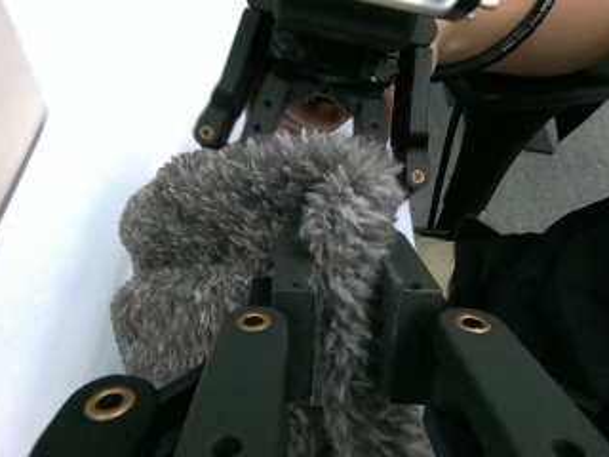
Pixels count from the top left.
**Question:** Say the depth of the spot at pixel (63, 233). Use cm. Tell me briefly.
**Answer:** Around 26.8 centimeters.

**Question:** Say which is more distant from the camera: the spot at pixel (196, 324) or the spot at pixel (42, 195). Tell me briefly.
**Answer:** Probably the spot at pixel (42, 195).

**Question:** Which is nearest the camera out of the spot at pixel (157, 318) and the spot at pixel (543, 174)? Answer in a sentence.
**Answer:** The spot at pixel (157, 318) is in front.

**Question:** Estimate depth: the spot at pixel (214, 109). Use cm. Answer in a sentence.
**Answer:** The depth is 16.0 centimeters.

